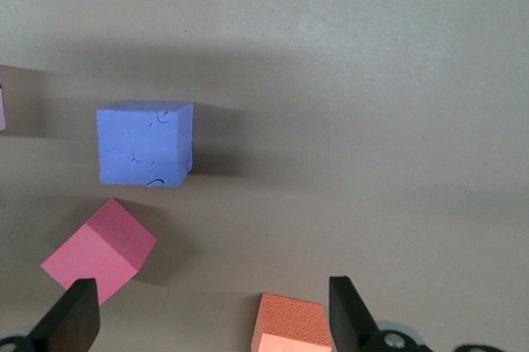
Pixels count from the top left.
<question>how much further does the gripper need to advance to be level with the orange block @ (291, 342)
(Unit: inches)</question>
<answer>5.9 in</answer>
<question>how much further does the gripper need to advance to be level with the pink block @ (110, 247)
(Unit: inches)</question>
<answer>6.0 in</answer>
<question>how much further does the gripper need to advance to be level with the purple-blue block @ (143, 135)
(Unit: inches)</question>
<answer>5.5 in</answer>
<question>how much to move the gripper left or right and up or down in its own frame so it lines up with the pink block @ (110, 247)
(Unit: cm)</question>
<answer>Left by 9.3 cm, down by 4.5 cm</answer>
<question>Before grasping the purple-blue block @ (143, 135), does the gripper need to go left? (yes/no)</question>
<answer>Yes</answer>
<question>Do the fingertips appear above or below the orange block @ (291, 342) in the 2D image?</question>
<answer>Above</answer>
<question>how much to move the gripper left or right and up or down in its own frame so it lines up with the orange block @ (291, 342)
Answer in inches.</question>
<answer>Right by 2.2 in, down by 5.0 in</answer>
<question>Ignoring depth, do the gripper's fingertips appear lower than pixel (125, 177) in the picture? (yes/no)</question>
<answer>Yes</answer>
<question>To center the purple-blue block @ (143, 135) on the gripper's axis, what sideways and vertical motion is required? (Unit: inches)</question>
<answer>Left by 2.4 in, up by 1.9 in</answer>
